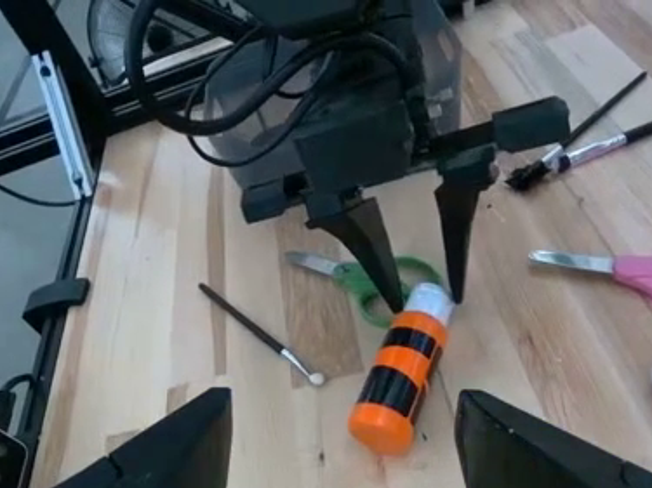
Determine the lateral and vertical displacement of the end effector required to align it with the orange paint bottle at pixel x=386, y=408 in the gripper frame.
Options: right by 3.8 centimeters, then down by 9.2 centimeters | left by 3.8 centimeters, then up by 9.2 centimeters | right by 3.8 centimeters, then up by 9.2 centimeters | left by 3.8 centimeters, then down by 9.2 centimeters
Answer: right by 3.8 centimeters, then down by 9.2 centimeters
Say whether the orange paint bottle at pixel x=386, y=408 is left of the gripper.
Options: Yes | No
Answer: No
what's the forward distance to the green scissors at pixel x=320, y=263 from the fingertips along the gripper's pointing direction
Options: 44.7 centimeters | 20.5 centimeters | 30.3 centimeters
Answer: 30.3 centimeters
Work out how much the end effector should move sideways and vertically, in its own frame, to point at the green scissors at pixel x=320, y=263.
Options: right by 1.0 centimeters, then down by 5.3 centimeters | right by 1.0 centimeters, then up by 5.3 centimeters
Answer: right by 1.0 centimeters, then down by 5.3 centimeters
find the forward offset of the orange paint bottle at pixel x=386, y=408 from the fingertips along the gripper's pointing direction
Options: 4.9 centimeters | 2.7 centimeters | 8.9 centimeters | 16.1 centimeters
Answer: 16.1 centimeters
